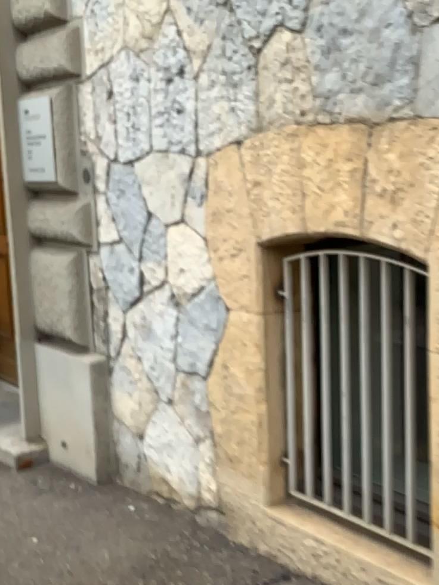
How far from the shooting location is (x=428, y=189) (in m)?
2.68

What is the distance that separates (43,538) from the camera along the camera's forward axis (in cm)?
404

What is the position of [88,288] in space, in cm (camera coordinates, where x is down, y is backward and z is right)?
(-2, -463, -62)

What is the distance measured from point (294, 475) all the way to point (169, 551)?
1.99 feet

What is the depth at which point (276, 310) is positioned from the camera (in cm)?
351

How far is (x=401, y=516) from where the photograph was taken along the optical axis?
3.47 metres

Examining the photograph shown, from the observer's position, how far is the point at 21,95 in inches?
198

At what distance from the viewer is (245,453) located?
3.69m

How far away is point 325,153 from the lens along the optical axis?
3072 mm

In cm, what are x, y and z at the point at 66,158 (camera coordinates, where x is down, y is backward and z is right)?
(-64, -469, -74)

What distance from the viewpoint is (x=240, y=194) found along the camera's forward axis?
3.49 m

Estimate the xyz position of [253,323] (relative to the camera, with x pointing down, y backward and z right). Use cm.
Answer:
(12, -357, 13)

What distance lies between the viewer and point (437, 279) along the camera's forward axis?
2687 mm
